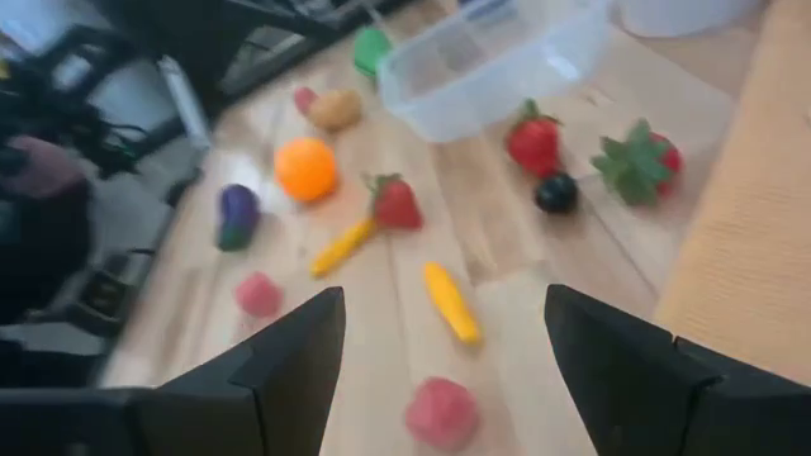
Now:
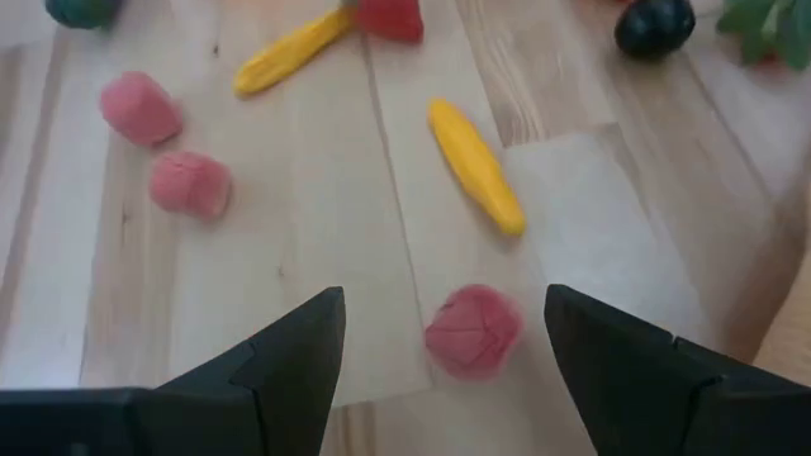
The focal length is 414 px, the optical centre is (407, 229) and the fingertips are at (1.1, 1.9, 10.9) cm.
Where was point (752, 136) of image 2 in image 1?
[640, 254]
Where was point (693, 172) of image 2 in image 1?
[600, 285]
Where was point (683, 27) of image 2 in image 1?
[571, 191]
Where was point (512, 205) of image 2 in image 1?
[467, 326]
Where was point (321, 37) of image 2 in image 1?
[361, 233]
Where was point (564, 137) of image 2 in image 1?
[511, 274]
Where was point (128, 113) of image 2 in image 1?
[249, 298]
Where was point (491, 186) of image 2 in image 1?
[455, 314]
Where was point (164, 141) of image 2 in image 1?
[271, 312]
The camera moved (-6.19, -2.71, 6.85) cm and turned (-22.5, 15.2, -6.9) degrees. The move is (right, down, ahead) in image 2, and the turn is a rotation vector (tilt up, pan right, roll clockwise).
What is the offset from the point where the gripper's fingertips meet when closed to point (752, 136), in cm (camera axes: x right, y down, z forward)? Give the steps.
In image 1: (640, 254)
Lens distortion: small
Corrected for the turn = (640, 254) rotated by (22.5, -15.2, 6.9) degrees = (522, 112)
Disparity in x = 522 - 752 = -230 px
Pixels from centre = 522 - 407 = 115 px
Depth = (focal length × move right - pixels from centre × move ahead) / disparity = (414 × (-6.19) - 115 × 6.85) / (-230) = (-2562.66 - 787.75) / (-230) = -3350.41 / (-230) = 14.6 cm
Right of the camera = (x - centre x) × depth / focal length = (752 - 407) × 14.6 / 414 = 12.2 cm
Down from the camera = (y - centre y) × depth / focal length = (136 - 229) × 14.6 / 414 = -3.3 cm
From the fingertips = (right, down, depth) - fingertips = (12.2, -3.3, 14.6) - (1.1, 1.9, 10.9) = (11.1, -5.2, 3.7) cm
Is that point where the fingertips would close? no
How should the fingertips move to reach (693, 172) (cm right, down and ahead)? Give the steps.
In image 1: (600, 285)
Lens distortion: small
Corrected for the turn = (600, 285) rotated by (22.5, -15.2, 6.9) degrees = (482, 137)
Disparity in x = 482 - 693 = -211 px
Pixels from centre = 482 - 407 = 75 px
Depth = (focal length × move right - pixels from centre × move ahead) / disparity = (414 × (-6.19) - 75 × 6.85) / (-211) = (-2562.66 - 513.75) / (-211) = -3076.41 / (-211) = 14.6 cm
Right of the camera ≈ 10.3 cm
Down from the camera ≈ -2.0 cm
From the fingertips = (right, down, depth) - fingertips = (10.3, -2.0, 14.6) - (1.1, 1.9, 10.9) = (9.2, -3.9, 3.7) cm
Is that point where the fingertips would close? no
